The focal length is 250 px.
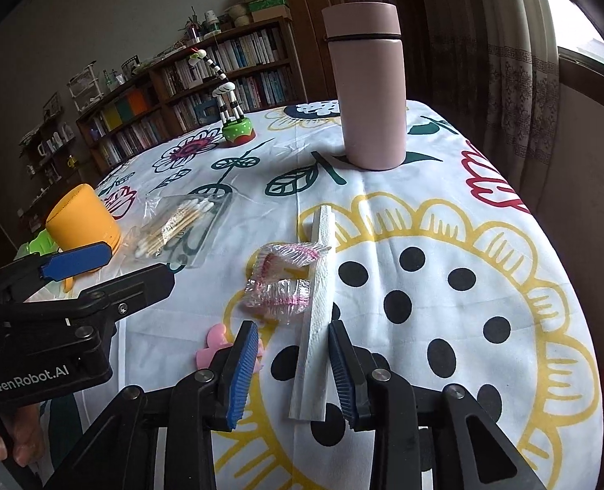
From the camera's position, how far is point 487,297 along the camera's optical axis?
116 millimetres

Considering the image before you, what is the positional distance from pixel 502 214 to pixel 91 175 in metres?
2.241

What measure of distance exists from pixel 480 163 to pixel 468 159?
0.050 ft

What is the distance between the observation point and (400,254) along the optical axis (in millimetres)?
150

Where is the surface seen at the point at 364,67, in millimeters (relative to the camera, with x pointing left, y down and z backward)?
(-50, -142, -160)

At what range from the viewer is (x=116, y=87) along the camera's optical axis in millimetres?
1087

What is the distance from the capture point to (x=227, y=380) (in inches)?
2.80

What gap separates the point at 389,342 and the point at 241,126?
1.090ft

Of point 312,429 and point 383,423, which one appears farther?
point 312,429

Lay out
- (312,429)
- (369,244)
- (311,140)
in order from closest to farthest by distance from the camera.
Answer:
(312,429) → (369,244) → (311,140)

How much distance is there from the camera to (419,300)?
0.413 feet

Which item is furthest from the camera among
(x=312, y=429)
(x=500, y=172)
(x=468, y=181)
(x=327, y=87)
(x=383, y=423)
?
(x=327, y=87)

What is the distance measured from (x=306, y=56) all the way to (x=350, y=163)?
136.7 cm

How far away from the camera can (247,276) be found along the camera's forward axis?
16.2 centimetres

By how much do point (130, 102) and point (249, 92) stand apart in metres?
0.848

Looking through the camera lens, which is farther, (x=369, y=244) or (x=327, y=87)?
(x=327, y=87)

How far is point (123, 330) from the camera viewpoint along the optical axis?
0.148 meters

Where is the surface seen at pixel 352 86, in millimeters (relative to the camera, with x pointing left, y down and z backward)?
(-43, -135, -180)

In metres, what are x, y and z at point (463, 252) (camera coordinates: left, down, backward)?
(-0.106, 0.003, -0.141)

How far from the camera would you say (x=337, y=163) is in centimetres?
24.3

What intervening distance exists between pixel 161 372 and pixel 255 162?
23.5 cm

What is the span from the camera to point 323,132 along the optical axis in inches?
12.31

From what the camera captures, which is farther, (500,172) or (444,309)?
(500,172)
